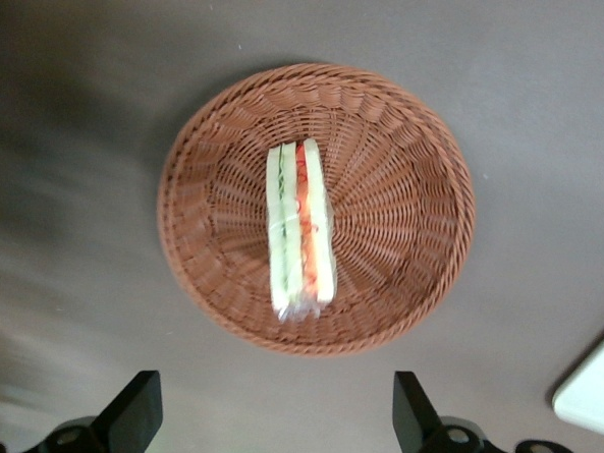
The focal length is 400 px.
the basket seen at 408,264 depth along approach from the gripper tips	26.4 cm.
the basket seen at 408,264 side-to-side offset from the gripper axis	Right by 12.0 cm.
